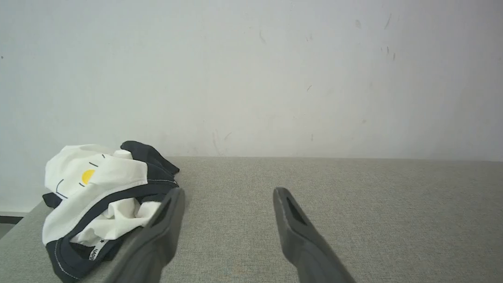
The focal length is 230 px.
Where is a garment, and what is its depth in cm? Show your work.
Location: (109, 185)
Opposite edges: (45, 245), (145, 144)
Size in the image = sqrt((145 - 45)**2 + (245 - 144)**2) = 142 px
Real size ~ 18.3 cm
Depth = focal length * real size / size in the image = 230 * 18.3 / 142 = 29.6 cm
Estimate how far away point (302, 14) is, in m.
0.46
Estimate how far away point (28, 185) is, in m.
0.73
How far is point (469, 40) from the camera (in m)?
0.47
